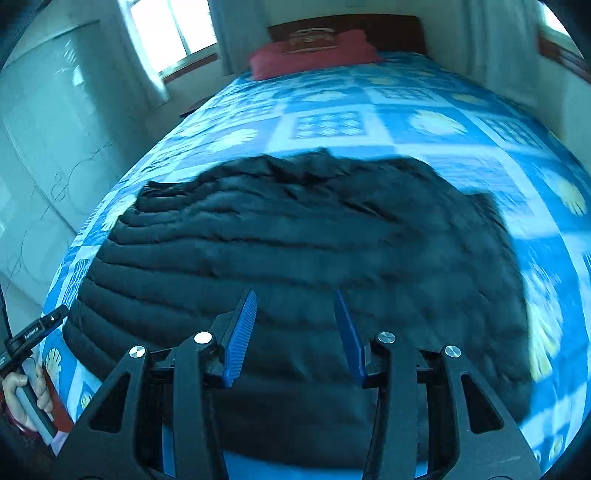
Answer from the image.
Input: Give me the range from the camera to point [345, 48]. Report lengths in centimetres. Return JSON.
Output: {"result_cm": 100.4}
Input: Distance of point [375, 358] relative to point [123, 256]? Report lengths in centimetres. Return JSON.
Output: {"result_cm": 30.5}
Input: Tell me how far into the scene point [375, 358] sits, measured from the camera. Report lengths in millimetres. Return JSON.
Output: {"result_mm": 66}
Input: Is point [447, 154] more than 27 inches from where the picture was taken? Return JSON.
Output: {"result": false}
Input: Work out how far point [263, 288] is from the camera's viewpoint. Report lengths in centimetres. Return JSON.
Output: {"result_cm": 18.7}
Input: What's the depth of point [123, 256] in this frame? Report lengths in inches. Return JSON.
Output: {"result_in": 9.3}
